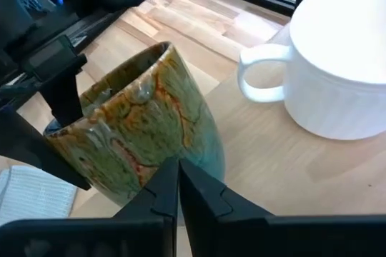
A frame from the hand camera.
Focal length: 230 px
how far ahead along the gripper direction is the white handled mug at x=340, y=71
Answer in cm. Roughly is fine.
Roughly 3 cm.
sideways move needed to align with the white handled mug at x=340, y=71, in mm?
88 mm right.
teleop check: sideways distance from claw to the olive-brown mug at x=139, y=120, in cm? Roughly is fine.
2 cm left.
